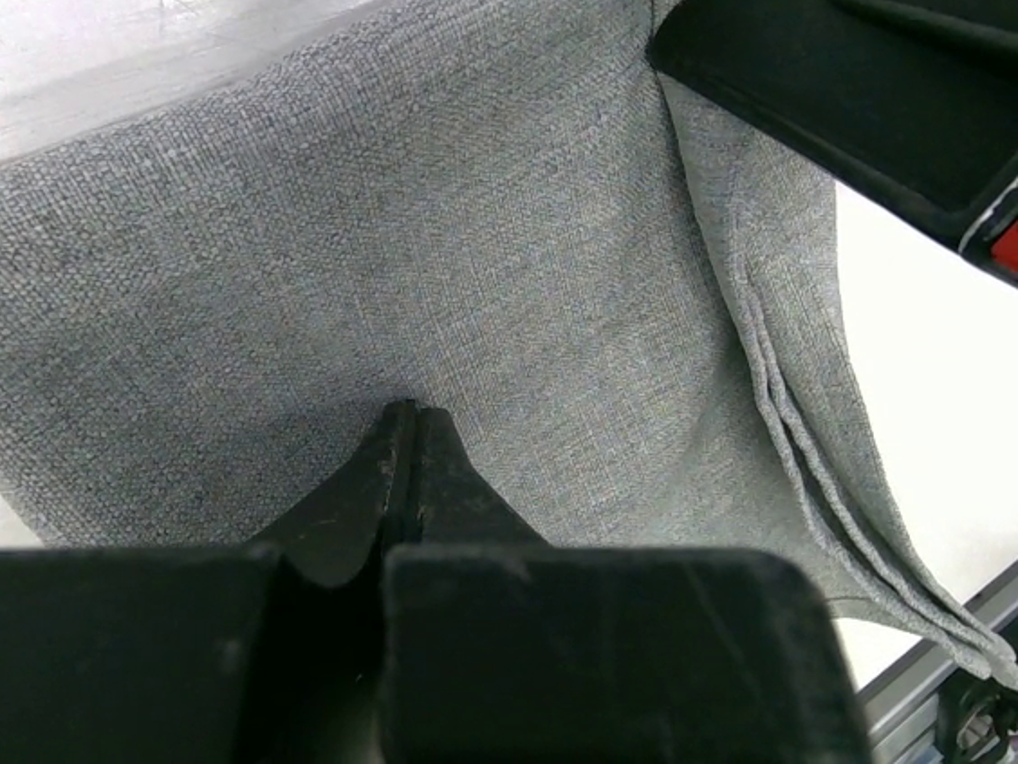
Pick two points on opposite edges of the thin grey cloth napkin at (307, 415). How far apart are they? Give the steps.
Real span ~ 18.1 cm
Opposite edges: (5, 491), (835, 285)
Span in the image = sqrt((835 - 5)**2 + (491 - 285)**2) = 855 px
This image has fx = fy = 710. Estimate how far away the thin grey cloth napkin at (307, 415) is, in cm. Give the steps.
Depth = focal length * real span / span in the image = 710 * 18.1 / 855 = 15.0 cm
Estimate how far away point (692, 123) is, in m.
0.149
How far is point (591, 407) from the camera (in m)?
0.167
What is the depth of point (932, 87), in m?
0.100
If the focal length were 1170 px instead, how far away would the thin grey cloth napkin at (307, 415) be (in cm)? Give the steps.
Depth = focal length * real span / span in the image = 1170 * 18.1 / 855 = 24.8 cm
